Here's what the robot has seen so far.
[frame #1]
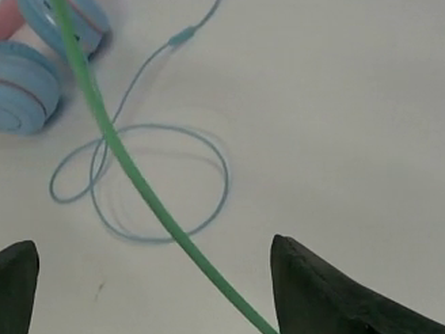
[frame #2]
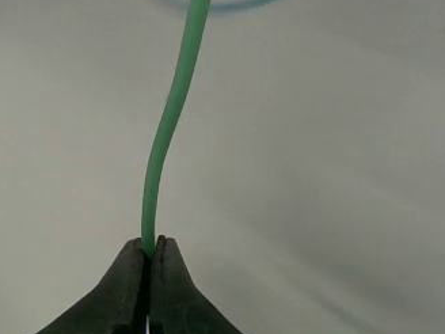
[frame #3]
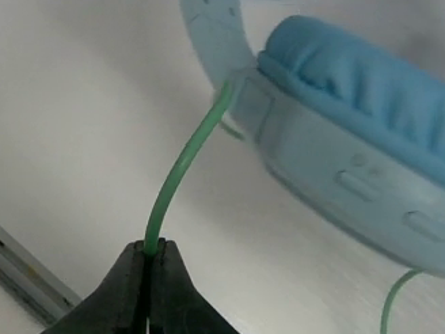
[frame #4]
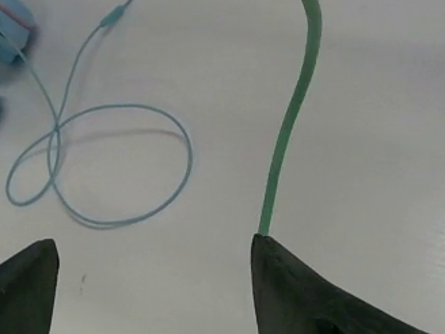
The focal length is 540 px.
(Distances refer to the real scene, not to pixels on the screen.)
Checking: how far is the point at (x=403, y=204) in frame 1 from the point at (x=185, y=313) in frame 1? ~0.146 m.
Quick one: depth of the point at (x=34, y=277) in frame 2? ~0.275 m.
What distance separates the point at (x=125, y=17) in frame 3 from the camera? ~0.363 m.
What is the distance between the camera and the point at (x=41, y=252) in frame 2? ~0.273 m.
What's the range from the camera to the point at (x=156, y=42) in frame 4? ~0.418 m.
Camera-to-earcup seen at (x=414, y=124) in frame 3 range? ~0.158 m.
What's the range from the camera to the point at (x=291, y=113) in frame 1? ~0.377 m.
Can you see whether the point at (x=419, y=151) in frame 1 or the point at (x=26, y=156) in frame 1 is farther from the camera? The point at (x=26, y=156) in frame 1.
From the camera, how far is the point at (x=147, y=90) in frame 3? ~0.361 m.
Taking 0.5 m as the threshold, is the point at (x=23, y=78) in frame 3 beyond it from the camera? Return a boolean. False
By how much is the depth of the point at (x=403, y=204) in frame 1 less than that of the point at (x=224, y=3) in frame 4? 0.093 m.
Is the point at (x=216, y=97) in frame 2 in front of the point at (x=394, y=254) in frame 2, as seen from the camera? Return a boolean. False
